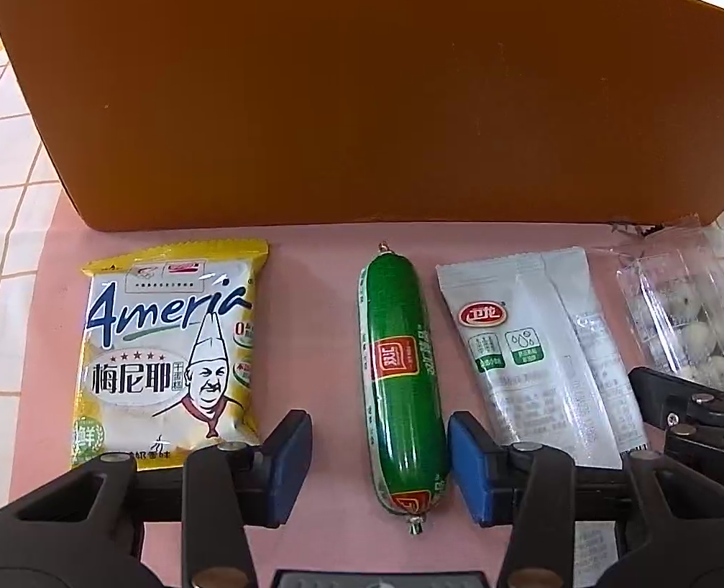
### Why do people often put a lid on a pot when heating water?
A lid traps heat and steam, so the water boils sooner and less energy is wasted.

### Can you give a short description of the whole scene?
Several packaged snacks are laid out in a row in front of a large brown-orange box. They include a packet with a chef's face, a green sausage-shaped wrapper, silvery sachets and a clear plastic package. Dark gripper fingers with blue pads reach in from the bottom.

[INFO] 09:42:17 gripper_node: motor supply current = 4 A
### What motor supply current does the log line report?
4 A

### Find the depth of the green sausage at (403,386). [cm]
15.2 centimetres.

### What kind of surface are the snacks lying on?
They are lying on a flat, plain pink surface.

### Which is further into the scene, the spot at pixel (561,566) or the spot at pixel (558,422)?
The spot at pixel (558,422).

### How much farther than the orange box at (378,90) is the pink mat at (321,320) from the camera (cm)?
3.6 centimetres.

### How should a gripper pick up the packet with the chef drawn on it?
Hold it gently by its sides so that the soft contents aren't crushed.

